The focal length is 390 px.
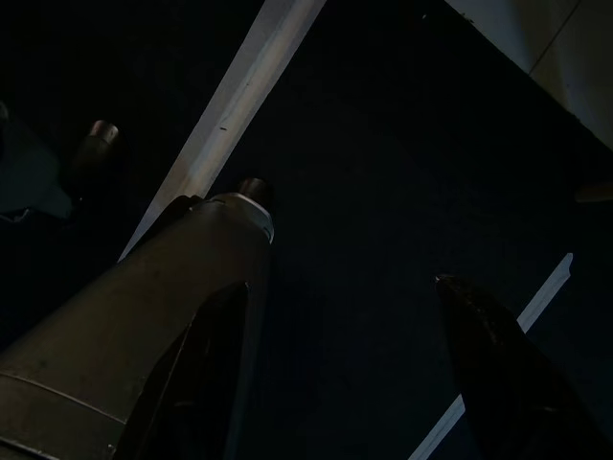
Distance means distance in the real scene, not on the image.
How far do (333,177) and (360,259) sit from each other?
0.500 ft

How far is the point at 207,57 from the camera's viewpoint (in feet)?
1.87

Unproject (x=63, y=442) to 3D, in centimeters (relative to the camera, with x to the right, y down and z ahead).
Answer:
(-5.3, 4.5, 8.3)

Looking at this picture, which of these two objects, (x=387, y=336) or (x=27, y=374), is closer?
(x=27, y=374)

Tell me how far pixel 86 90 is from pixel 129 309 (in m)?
0.56

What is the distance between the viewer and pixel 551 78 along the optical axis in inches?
25.50

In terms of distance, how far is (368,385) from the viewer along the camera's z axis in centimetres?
74.7

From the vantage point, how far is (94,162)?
567mm

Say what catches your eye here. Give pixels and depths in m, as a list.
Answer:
- black floor mat (383, 144): 0.638 m

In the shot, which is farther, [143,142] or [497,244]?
[497,244]

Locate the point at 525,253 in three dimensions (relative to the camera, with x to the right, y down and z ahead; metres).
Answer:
(0.402, 0.042, 0.715)

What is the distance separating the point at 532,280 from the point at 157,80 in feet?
2.42

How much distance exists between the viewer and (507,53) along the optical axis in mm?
629

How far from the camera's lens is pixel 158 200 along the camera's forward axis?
61.5cm

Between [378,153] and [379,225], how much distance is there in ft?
0.40

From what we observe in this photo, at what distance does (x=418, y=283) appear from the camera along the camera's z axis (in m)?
0.71

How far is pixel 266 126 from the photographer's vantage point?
23.96 inches

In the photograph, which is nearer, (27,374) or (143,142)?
(27,374)
